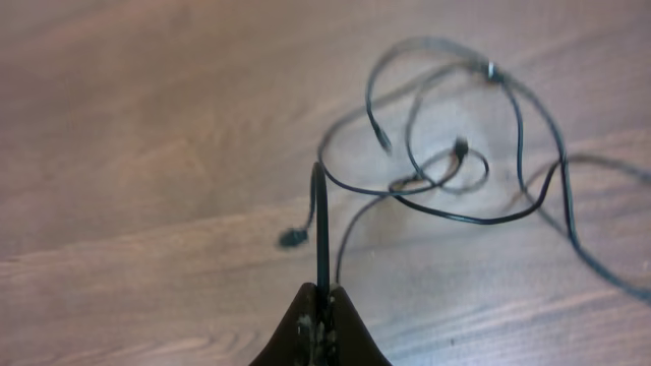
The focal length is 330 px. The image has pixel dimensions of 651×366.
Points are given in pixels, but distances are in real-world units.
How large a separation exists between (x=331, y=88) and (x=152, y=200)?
30.9 cm

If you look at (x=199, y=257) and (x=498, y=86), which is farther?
(x=199, y=257)

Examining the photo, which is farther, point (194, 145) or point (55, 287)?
point (55, 287)

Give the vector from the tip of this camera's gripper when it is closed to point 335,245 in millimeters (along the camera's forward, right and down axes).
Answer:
(329, 12, 46)

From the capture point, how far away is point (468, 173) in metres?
0.393

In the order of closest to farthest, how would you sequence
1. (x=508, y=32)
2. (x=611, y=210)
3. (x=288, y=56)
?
(x=611, y=210) < (x=508, y=32) < (x=288, y=56)

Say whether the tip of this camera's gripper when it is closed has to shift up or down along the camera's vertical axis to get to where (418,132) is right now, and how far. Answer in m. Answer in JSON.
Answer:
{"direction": "up", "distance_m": 0.097}

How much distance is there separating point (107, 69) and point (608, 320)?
751 millimetres

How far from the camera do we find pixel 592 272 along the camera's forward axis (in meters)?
0.360

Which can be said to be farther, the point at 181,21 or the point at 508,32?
the point at 181,21

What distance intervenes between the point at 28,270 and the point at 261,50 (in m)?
0.518

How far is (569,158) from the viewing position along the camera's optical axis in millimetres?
371

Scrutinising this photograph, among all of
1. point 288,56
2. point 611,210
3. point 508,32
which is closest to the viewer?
point 611,210

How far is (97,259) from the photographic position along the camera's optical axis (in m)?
0.504

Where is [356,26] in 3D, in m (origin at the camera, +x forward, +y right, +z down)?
(0.433, 0.039, -0.206)

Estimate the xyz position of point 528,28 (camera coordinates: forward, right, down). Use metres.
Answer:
(0.387, 0.239, -0.183)

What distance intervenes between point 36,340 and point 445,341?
0.620 m

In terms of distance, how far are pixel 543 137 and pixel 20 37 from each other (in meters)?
0.821

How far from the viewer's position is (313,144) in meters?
0.437

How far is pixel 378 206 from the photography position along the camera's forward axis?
41.4 cm

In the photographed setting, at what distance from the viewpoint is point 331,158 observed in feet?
1.415

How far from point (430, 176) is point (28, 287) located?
0.647 m

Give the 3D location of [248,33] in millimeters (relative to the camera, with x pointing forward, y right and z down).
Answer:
(468, -111, -214)

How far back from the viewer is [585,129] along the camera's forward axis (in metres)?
0.368

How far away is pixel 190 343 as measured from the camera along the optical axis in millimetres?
461

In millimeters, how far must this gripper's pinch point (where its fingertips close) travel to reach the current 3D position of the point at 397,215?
326

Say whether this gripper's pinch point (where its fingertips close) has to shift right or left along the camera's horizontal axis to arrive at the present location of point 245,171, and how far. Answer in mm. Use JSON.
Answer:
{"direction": "left", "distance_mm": 111}
